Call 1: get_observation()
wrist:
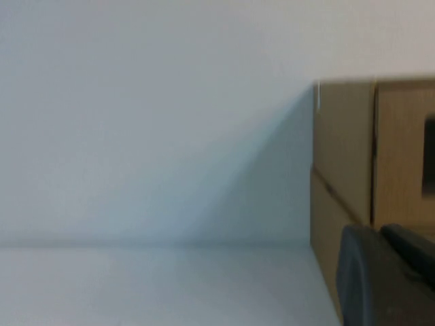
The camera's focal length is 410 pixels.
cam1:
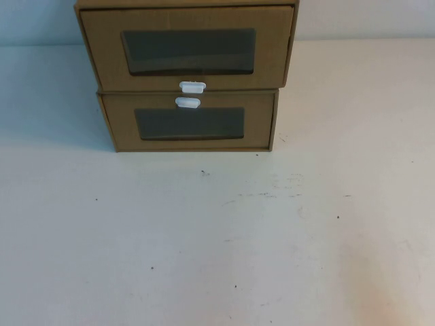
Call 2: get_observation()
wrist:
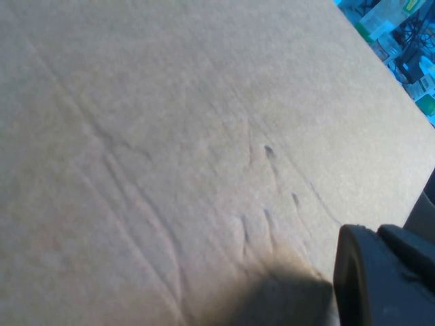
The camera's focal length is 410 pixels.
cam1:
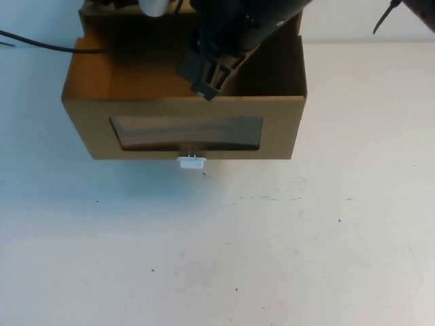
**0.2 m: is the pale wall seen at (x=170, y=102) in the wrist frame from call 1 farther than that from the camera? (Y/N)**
Y

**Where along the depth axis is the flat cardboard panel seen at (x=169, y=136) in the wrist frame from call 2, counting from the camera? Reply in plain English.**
The flat cardboard panel seen at (x=169, y=136) in the wrist frame from call 2 sits 0.135 m from the camera.

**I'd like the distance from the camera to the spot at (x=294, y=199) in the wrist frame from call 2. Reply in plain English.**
The spot at (x=294, y=199) in the wrist frame from call 2 sits 0.161 m from the camera.

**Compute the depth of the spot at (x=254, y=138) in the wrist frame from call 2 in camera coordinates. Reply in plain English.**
In camera coordinates, the spot at (x=254, y=138) in the wrist frame from call 2 has a depth of 0.164 m.

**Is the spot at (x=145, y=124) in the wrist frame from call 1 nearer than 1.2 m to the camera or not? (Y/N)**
Y

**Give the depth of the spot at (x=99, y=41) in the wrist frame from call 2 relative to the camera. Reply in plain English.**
The depth of the spot at (x=99, y=41) in the wrist frame from call 2 is 0.134 m.

